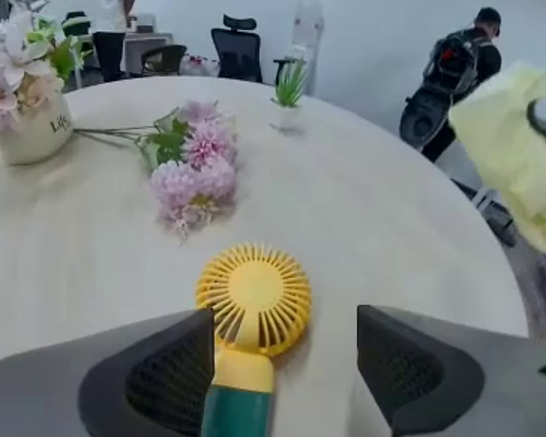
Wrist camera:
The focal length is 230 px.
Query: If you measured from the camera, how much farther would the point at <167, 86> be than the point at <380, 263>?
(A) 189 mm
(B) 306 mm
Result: (B) 306 mm
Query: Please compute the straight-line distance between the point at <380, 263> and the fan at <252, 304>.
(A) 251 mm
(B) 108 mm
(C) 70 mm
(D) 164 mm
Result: (D) 164 mm
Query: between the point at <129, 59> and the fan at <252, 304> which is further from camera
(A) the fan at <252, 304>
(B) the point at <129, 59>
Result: (B) the point at <129, 59>
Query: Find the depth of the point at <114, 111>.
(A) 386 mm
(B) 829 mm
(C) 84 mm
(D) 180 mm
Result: (A) 386 mm
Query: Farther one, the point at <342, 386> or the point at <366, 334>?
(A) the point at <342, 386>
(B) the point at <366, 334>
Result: (A) the point at <342, 386>
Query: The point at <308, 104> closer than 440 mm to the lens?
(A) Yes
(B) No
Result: (B) No
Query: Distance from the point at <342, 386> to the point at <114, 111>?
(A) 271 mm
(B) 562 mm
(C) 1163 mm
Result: (B) 562 mm
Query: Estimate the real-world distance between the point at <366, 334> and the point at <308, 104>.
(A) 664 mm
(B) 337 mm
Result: (A) 664 mm
